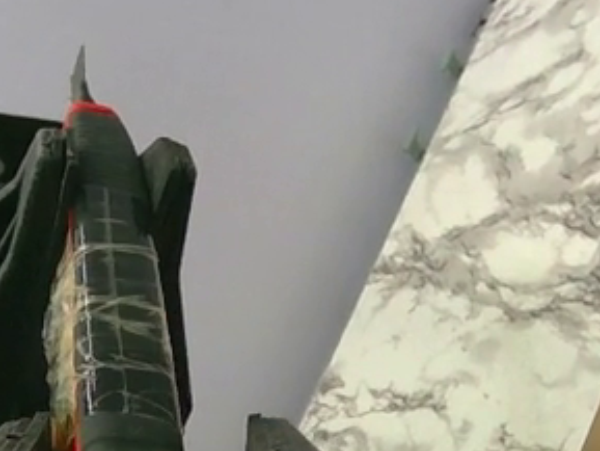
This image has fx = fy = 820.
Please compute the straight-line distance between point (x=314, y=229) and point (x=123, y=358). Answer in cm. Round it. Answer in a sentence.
The estimated distance from point (x=123, y=358) to point (x=314, y=229) is 72 centimeters.
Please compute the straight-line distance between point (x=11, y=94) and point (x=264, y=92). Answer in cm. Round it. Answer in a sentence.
The estimated distance from point (x=264, y=92) to point (x=11, y=94) is 25 centimeters.
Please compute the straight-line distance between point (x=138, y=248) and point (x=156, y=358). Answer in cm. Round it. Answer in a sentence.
The estimated distance from point (x=156, y=358) to point (x=138, y=248) is 3 centimeters.
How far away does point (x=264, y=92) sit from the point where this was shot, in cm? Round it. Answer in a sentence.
From where the picture was taken, point (x=264, y=92) is about 83 centimeters away.
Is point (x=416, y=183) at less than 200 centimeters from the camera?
yes
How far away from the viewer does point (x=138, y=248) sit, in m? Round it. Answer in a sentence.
The z-distance from the camera to point (x=138, y=248) is 0.16 meters.
